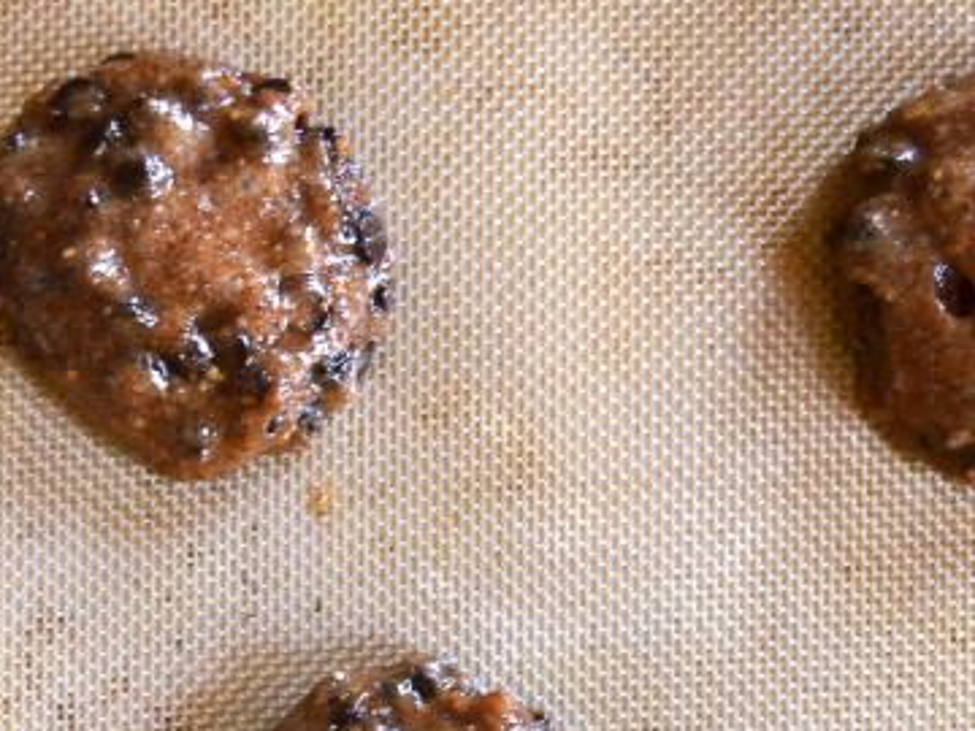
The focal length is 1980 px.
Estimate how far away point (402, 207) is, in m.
0.288
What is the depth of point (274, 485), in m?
0.287
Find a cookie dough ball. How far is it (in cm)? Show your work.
Location: (185, 261)
Edges: (47, 93), (318, 421)
Span in the image = √((318 − 47)² + (421 − 93)²) = 425 px
True span ≈ 5.9 cm
Depth = focal length × true span ÷ span in the image = 1980 × 5.9 ÷ 425 = 27.5 cm
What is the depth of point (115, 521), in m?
0.287
